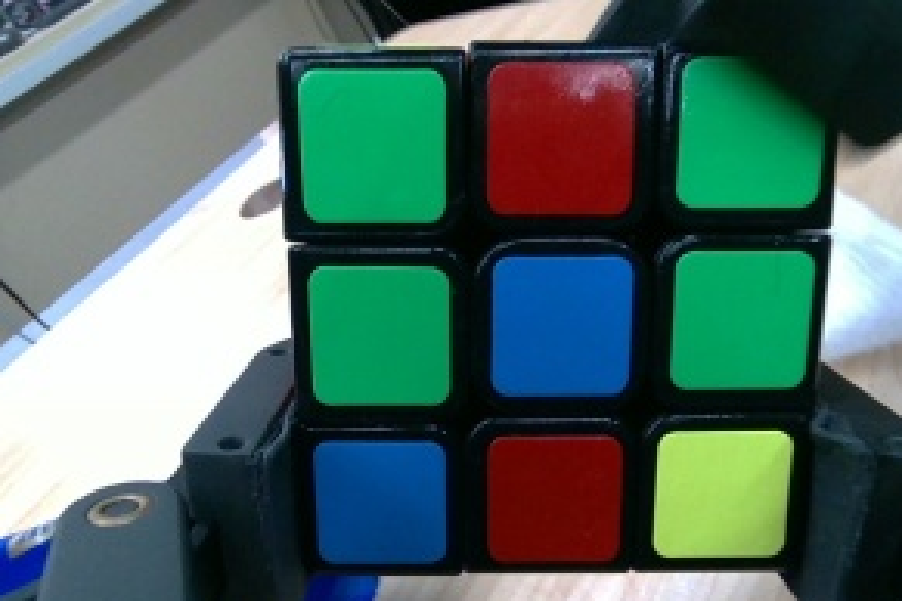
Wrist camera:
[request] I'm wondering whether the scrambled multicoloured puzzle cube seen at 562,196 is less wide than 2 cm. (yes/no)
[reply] No.
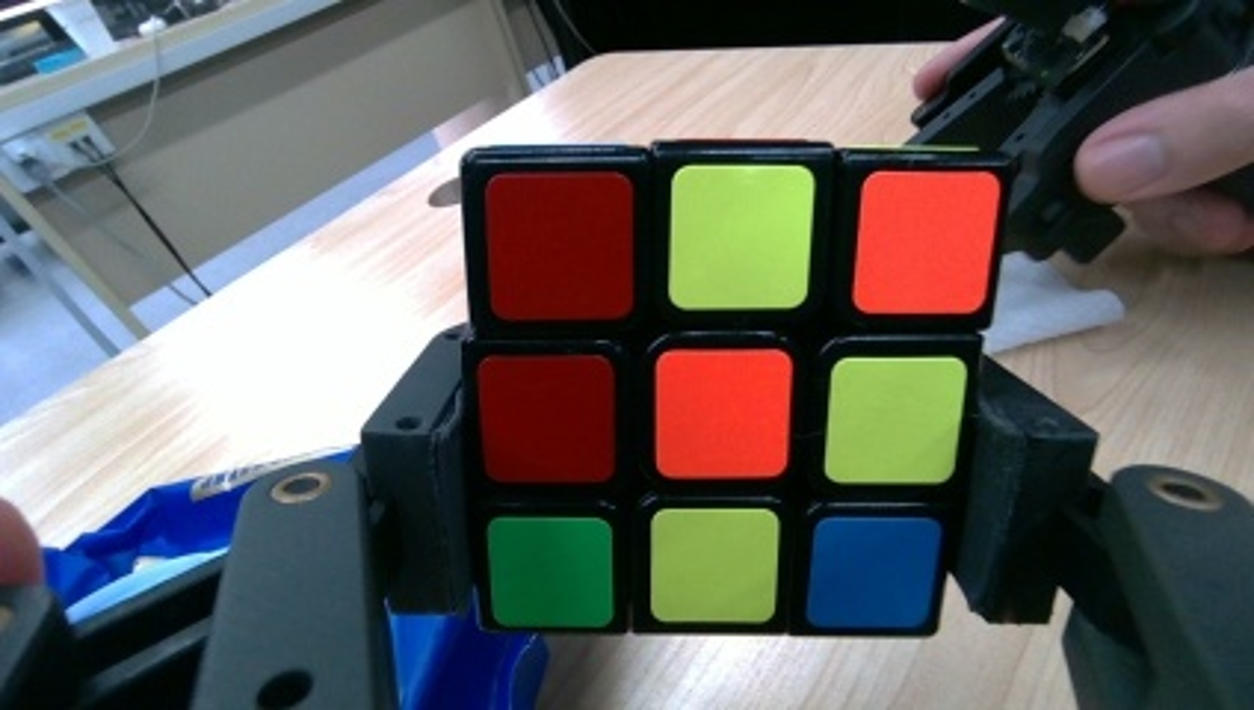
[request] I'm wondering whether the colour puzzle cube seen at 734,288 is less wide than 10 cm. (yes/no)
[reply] Yes.
